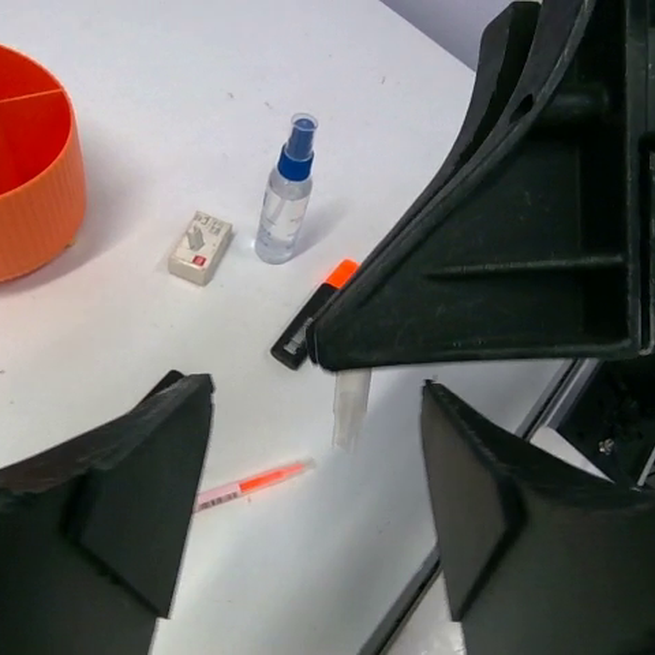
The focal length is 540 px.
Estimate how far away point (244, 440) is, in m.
0.358
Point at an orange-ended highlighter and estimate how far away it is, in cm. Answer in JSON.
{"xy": [289, 348], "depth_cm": 38.6}
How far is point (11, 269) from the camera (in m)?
0.343
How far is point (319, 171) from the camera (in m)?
0.498
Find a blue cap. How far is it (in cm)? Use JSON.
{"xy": [296, 156], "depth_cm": 34.6}
